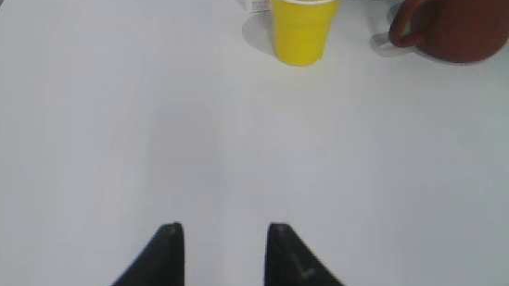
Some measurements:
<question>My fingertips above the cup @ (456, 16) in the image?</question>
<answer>No.</answer>
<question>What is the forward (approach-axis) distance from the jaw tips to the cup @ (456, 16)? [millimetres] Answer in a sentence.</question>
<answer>The forward distance from the fingertips along the tool axis to the cup @ (456, 16) is 317 millimetres.</answer>
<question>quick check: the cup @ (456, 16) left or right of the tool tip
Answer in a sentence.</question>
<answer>Compared with the jaws, the cup @ (456, 16) is off to the right.</answer>
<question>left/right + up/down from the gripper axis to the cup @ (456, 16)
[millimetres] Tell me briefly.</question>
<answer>Move the gripper 210 millimetres right and 28 millimetres up.</answer>
